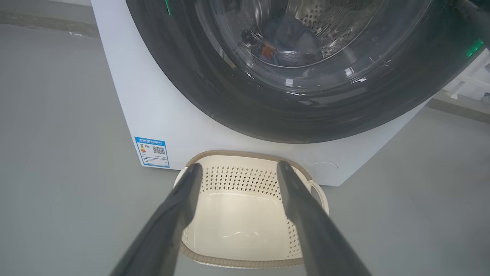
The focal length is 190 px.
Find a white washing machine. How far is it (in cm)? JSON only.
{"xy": [291, 79], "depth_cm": 31.5}
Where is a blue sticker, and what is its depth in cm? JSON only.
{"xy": [152, 148], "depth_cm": 43.5}
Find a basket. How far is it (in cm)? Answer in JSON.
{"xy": [240, 234], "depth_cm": 43.5}
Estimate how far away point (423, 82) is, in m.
0.27
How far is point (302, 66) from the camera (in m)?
0.32
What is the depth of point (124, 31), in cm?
26.1
